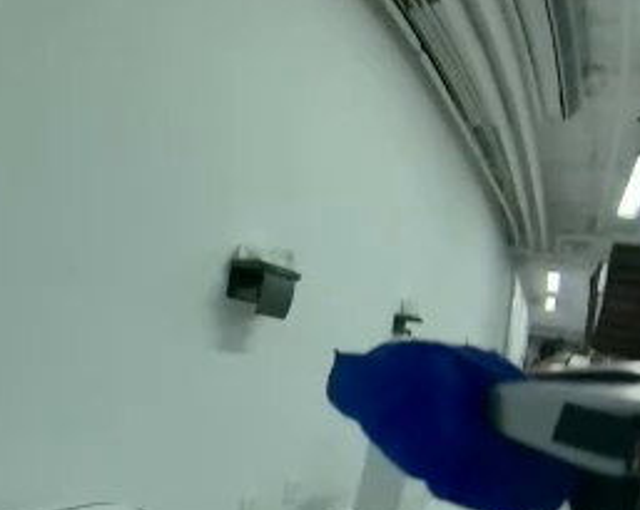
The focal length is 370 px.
<question>Give the 3D distance separating pixel <315, 508> and pixel <145, 297>.</question>
<answer>1.22 m</answer>
<question>Tell me how much more distant pixel <302, 170> is than pixel <145, 297>.</question>
<answer>0.50 m</answer>
<question>I want to know how far pixel <267, 272> is from the camera.</question>
<answer>0.94 m</answer>
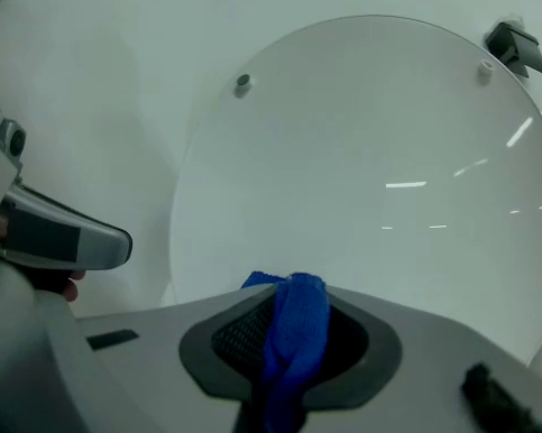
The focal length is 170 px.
<question>Give the 3D distance separating pixel <251, 297> and pixel <220, 63>.</question>
<answer>0.66 m</answer>
<question>Tell me how much more distant pixel <220, 63> is than pixel <433, 282>.</question>
<answer>0.32 m</answer>
<question>I want to know how far pixel <218, 311> is from the camera.</question>
<answer>0.07 m</answer>
